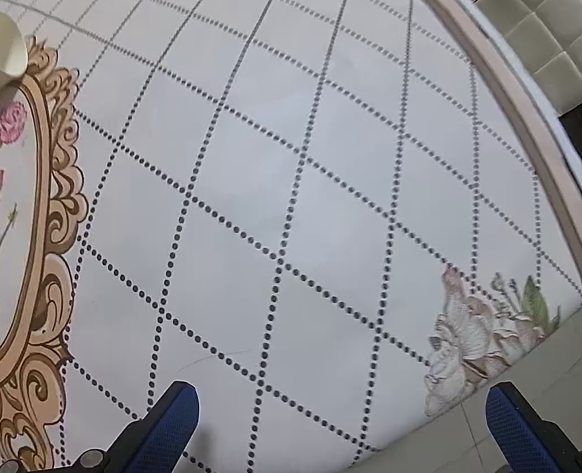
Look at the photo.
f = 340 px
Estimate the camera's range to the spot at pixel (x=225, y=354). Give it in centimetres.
16.7 cm
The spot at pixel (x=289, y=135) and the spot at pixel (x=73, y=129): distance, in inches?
5.9 in
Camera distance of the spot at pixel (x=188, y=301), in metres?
0.173 m
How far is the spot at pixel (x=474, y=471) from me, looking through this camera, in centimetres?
79.5 cm
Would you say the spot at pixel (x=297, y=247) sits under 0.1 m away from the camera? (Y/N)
N
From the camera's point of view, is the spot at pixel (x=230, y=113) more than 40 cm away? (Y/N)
N
